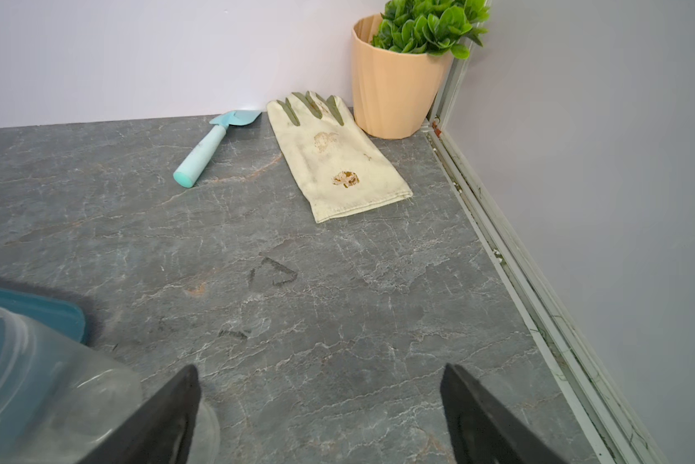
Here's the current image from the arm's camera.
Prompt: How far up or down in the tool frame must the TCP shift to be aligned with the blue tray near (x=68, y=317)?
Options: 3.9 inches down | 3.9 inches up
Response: 3.9 inches down

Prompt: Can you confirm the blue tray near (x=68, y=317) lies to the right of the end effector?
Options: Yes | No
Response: No

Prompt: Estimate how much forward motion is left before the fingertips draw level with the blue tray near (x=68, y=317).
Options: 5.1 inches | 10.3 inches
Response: 5.1 inches

